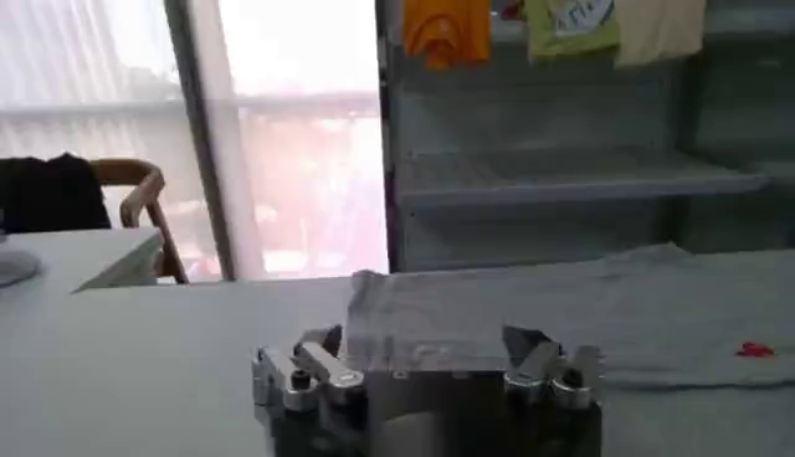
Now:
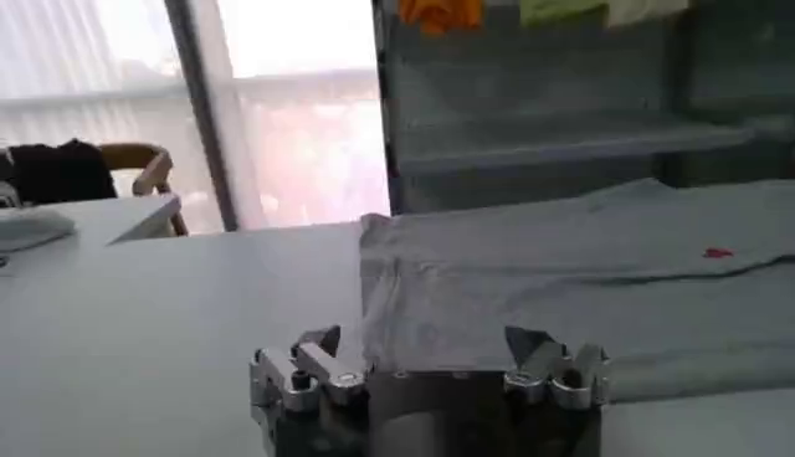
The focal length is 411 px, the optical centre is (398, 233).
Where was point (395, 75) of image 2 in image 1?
[398, 105]
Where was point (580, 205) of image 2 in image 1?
[593, 271]
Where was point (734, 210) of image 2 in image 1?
[765, 287]
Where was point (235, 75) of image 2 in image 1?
[235, 88]
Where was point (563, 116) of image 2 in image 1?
[567, 150]
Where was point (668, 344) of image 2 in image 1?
out of view
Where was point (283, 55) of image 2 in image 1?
[285, 76]
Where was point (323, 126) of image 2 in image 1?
[322, 149]
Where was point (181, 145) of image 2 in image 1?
[177, 163]
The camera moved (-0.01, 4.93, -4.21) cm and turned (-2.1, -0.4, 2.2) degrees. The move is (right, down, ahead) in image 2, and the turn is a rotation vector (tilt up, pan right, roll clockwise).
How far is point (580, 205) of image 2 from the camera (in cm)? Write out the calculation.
Match in image 1: (593, 271)
Lens distortion: small
With the camera's turn undone = (593, 271) rotated by (2.1, 0.4, -2.2) degrees = (597, 248)
Parallax in y = 248 - 205 = 43 px
Pixels from centre = 248 - 233 = 15 px
Depth = (focal length * move down - pixels from centre * move ahead) / parallax = (411 * 4.93 - 15 * (-4.21)) / 43 = (2026.23 - (-63.15)) / 43 = 2089.38 / 43 = 48.6 cm
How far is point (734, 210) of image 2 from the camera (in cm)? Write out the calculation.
Match in image 1: (765, 287)
Lens distortion: small
With the camera's turn undone = (765, 287) rotated by (2.1, 0.4, -2.2) degrees = (770, 258)
Parallax in y = 258 - 210 = 48 px
Pixels from centre = 258 - 233 = 25 px
Depth = (focal length * move down - pixels from centre * move ahead) / parallax = (411 * 4.93 - 25 * (-4.21)) / 48 = (2026.23 - (-105.25)) / 48 = 2131.48 / 48 = 44.4 cm
